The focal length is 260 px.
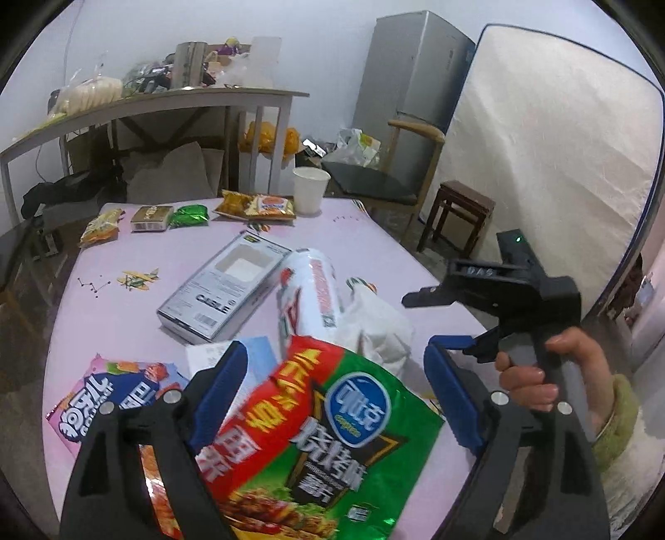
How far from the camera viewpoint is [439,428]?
0.636 feet

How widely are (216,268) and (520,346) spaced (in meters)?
0.34

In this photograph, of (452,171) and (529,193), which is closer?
(529,193)

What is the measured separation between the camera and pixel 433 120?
1.46 meters

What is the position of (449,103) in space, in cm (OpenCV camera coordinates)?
(83.5, -127.2, 137.6)

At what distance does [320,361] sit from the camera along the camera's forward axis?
16.4cm

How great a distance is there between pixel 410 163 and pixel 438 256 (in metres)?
0.74

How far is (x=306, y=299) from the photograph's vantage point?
0.23m

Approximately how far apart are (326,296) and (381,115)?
1778 millimetres

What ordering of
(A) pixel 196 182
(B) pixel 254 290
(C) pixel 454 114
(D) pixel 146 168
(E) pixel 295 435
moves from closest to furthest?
(E) pixel 295 435 < (B) pixel 254 290 < (D) pixel 146 168 < (A) pixel 196 182 < (C) pixel 454 114

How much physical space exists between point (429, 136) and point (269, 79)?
665 millimetres

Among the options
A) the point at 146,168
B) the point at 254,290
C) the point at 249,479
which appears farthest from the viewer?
the point at 146,168

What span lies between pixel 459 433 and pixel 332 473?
99 millimetres

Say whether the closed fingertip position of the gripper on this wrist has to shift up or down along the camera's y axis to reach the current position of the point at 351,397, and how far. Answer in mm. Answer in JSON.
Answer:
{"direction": "down", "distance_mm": 45}

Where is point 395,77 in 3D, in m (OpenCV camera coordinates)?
(0.426, -1.379, 1.300)

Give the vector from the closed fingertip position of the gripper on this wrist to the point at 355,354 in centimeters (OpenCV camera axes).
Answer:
(1.7, 2.1, 5.5)

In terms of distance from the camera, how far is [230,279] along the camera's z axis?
275 millimetres

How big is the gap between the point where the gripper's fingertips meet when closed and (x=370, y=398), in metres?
0.07

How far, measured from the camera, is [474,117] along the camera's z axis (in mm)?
1233

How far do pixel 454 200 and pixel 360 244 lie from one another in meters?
0.98

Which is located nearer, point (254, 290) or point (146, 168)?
point (254, 290)

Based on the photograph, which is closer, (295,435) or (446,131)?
(295,435)

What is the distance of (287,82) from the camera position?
1.45 m

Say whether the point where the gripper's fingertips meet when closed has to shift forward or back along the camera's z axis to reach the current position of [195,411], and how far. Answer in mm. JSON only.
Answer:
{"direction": "back", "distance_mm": 65}

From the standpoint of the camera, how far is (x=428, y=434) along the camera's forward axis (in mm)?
181

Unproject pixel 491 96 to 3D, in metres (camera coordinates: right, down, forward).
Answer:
(1.015, -1.184, 1.081)

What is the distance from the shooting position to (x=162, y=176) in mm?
889
